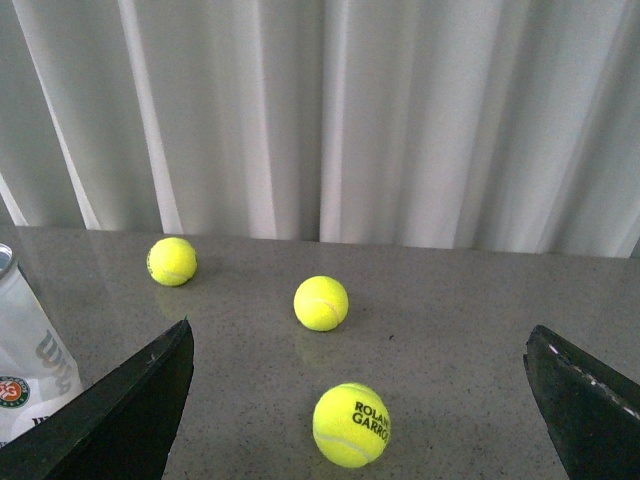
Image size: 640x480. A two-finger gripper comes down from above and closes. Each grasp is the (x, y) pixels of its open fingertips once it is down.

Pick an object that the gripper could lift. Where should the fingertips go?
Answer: [[143, 264], [200, 263]]

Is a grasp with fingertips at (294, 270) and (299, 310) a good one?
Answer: No

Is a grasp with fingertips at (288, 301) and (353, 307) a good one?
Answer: Yes

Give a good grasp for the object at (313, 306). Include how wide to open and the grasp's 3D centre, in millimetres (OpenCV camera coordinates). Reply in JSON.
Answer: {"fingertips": [[290, 294], [351, 318]], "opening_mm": 88, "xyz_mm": [-1, 76, 492]}

